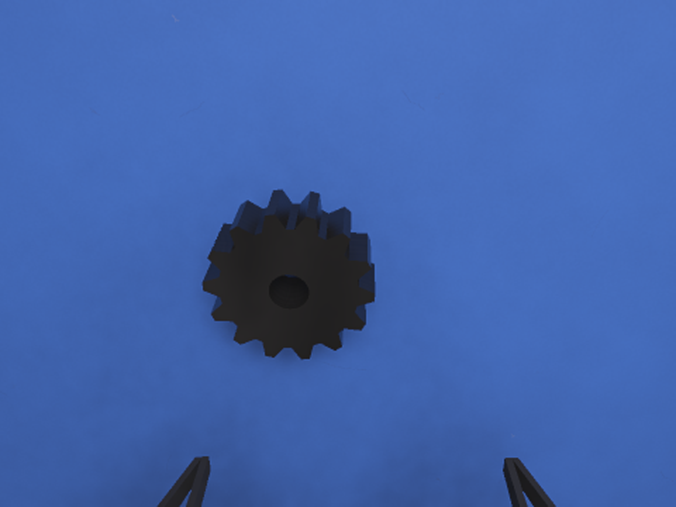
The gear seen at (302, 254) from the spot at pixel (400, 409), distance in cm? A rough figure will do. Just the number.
8
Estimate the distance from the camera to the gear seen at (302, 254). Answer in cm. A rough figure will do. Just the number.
16
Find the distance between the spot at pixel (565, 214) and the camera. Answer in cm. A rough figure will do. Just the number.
17
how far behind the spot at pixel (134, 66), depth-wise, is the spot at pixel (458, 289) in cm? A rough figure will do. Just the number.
3
